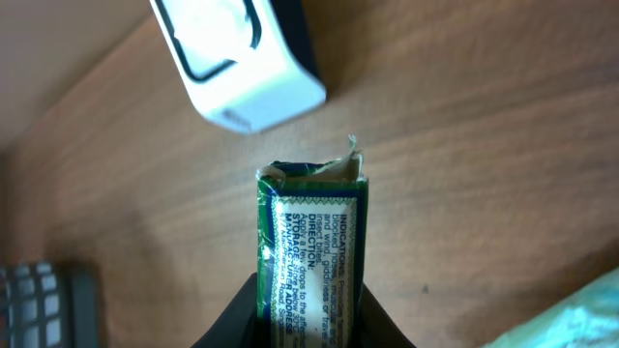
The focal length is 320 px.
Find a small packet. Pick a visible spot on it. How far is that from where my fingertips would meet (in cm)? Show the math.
Where the fingertips would meet: pixel (306, 288), depth ≈ 9.5 cm
Small packet: pixel (312, 194), depth ≈ 6.3 cm
Ahead = object depth − fingertip depth = 6.3 − 9.5 = -3.2 cm
Right of the fingertips ≈ 0.1 cm
Down from the fingertips ≈ -3.0 cm
Total distance = √(ahead² + right² + down²) = √((-3.2)² + 0.1² + (-3.0)²) = 4.4 cm
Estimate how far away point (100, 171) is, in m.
0.436
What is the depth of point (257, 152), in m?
0.273
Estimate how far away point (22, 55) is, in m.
0.415
